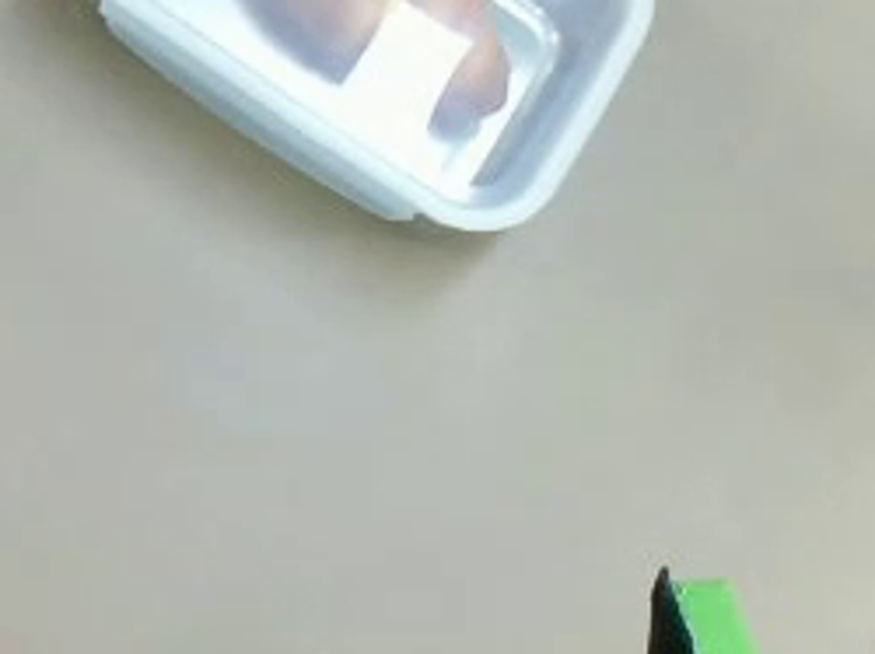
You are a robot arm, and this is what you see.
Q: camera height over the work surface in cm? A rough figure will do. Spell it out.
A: forty-four centimetres
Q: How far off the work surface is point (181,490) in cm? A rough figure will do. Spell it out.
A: zero centimetres
